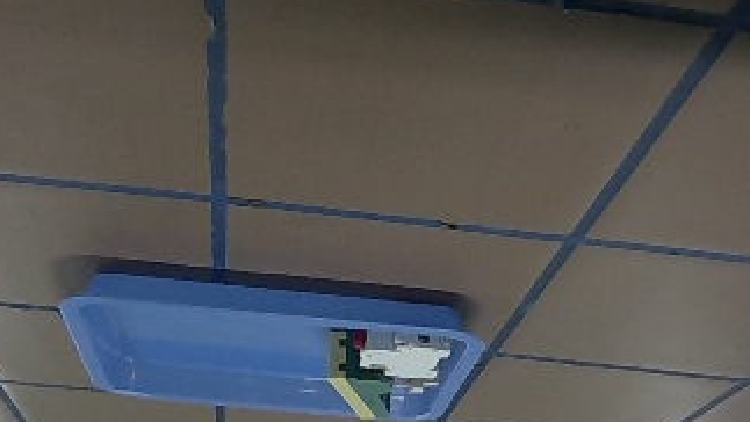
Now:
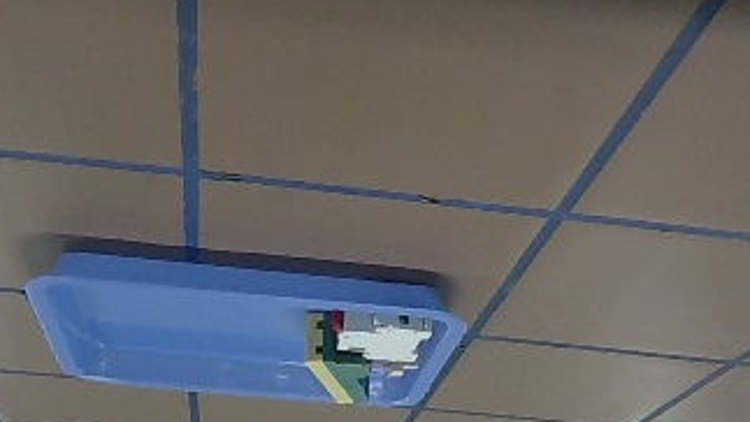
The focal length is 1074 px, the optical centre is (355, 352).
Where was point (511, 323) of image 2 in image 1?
[530, 342]
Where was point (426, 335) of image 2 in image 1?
[445, 353]
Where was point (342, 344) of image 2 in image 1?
[364, 361]
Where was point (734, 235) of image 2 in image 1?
[745, 259]
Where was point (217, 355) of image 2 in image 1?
[243, 371]
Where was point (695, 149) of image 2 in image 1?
[704, 179]
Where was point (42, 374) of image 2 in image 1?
[74, 388]
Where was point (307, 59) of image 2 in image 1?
[330, 95]
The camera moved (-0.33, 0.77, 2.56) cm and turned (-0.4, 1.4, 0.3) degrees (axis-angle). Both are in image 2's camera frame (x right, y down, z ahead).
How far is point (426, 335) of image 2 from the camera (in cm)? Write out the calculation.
Match in image 1: (445, 353)
Lens distortion: small
Without the rotation = (445, 353) rotated by (0.4, -1.4, -0.3) degrees = (419, 345)
Parallax in y = 345 - 335 = 10 px
Pixels from centre = 345 - 352 = -7 px
Depth = (focal length * move down - pixels from centre * move ahead) / parallax = (1074 * 0.77 - (-7) * 2.56) / 10 = (826.98 - (-17.92)) / 10 = 844.9 / 10 = 84.5 cm
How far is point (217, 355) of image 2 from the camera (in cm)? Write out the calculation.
Match in image 1: (243, 371)
Lens distortion: small
Without the rotation = (243, 371) rotated by (0.4, -1.4, -0.3) degrees = (216, 364)
Parallax in y = 364 - 355 = 9 px, too small to triangulate
Depth by eye: about 100.1 cm
